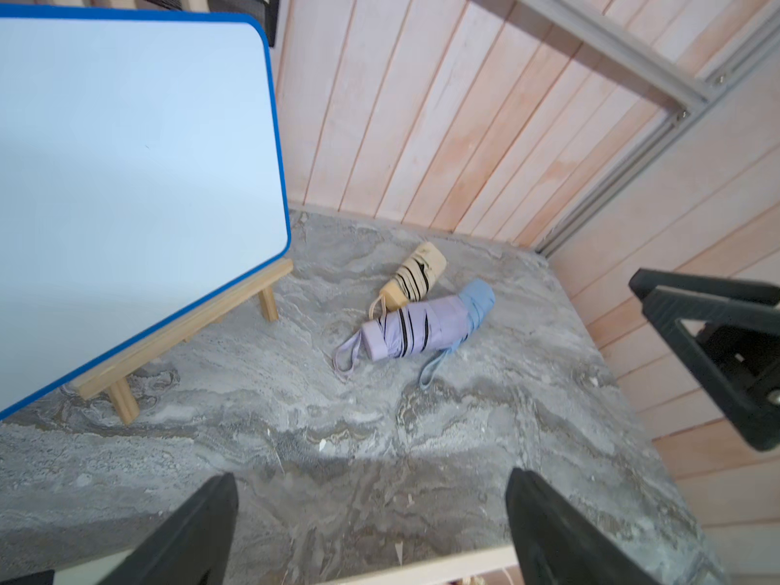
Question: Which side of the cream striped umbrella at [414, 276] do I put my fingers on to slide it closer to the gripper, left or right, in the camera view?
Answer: Right

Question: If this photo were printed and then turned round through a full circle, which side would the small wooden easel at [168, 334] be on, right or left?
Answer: Left

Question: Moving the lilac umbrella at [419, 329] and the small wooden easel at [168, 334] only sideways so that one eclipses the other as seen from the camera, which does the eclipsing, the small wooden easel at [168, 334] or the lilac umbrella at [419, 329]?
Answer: The small wooden easel

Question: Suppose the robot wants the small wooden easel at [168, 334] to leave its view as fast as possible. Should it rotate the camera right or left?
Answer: Right

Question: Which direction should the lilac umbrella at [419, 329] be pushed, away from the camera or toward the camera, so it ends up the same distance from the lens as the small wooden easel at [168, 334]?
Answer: Toward the camera

